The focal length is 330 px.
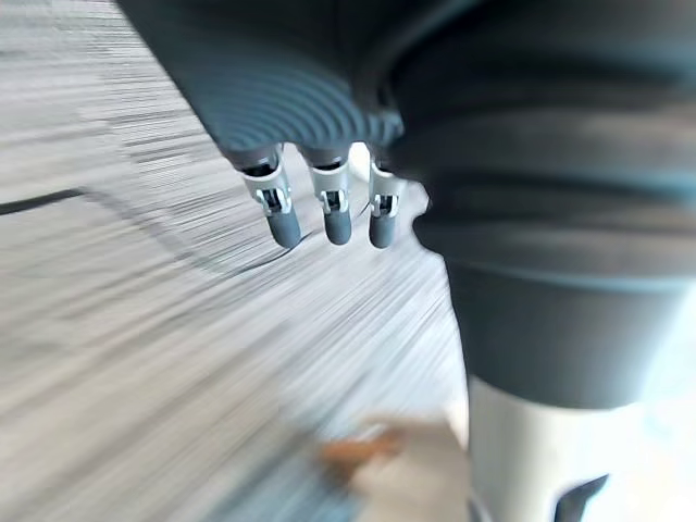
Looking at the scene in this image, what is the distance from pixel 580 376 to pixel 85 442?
2.009 ft

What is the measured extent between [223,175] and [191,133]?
0.097m

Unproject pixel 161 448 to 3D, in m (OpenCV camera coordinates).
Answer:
(-0.306, 0.275, 0.513)

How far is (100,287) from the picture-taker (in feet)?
1.671

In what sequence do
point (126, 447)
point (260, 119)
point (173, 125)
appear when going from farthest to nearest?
point (173, 125) > point (126, 447) > point (260, 119)

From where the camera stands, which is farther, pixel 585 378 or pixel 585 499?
pixel 585 499

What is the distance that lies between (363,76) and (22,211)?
2.059 ft

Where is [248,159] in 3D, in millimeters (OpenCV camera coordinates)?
(-36, -37, 108)

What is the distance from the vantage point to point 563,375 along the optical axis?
62mm

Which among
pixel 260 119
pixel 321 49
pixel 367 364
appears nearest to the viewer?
pixel 321 49

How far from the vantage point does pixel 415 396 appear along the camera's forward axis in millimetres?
928

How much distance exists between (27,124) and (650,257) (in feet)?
2.387

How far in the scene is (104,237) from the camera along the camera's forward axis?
0.527m

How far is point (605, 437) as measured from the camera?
0.075m

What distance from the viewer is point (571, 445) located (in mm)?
78

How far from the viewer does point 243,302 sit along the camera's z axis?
665 millimetres

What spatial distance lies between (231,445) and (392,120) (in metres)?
0.656

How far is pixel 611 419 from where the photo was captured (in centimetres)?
6.7

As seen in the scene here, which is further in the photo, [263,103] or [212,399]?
[212,399]

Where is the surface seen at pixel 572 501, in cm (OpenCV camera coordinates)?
(6.2, 6.6, 9.5)

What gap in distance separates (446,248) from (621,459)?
0.273 feet

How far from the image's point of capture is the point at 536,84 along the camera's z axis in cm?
4.7

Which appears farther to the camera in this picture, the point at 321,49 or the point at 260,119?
the point at 260,119
